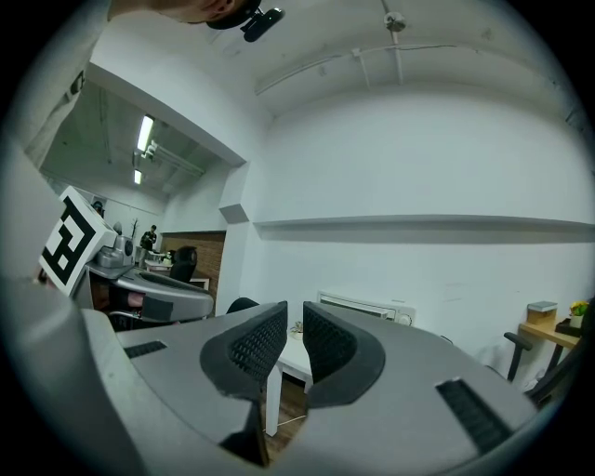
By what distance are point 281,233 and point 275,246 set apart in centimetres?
13.9

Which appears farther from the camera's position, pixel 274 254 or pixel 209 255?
pixel 209 255

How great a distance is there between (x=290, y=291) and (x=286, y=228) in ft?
1.922

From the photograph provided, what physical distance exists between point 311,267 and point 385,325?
109.1 cm

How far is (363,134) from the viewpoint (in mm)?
983

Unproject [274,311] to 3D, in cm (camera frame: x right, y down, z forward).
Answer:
(-1.5, 5.4, 9.1)

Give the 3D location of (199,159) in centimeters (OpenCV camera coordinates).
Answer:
(-231.6, -182.2, 273.6)

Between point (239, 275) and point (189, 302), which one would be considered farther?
point (239, 275)

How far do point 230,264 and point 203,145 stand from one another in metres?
1.289

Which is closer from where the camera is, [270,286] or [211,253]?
[270,286]

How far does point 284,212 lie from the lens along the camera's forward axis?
3.953ft

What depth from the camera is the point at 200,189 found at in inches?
104.08

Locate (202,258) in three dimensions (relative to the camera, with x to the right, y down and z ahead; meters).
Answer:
(-1.638, 0.409, 2.172)

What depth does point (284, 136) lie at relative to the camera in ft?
4.858

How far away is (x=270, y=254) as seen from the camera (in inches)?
54.39

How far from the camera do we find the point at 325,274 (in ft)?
3.478

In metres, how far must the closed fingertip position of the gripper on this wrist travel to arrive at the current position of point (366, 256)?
0.984

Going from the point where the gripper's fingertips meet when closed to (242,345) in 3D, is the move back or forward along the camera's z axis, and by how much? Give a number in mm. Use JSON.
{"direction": "back", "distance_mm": 48}

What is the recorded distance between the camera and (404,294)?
29.67 inches

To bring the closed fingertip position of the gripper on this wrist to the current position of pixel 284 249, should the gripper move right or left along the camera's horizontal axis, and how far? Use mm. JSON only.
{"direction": "left", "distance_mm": 108}

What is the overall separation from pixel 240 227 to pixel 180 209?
122.11 inches

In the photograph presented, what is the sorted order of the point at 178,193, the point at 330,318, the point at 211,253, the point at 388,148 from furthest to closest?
the point at 178,193
the point at 211,253
the point at 388,148
the point at 330,318

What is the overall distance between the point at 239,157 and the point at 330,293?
155.3 centimetres

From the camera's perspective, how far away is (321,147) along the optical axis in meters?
1.169

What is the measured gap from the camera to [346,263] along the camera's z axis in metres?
1.003

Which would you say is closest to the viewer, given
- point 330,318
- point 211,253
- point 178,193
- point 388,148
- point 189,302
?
point 330,318

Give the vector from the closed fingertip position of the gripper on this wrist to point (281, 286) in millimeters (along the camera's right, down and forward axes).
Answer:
(-130, 415, 1127)
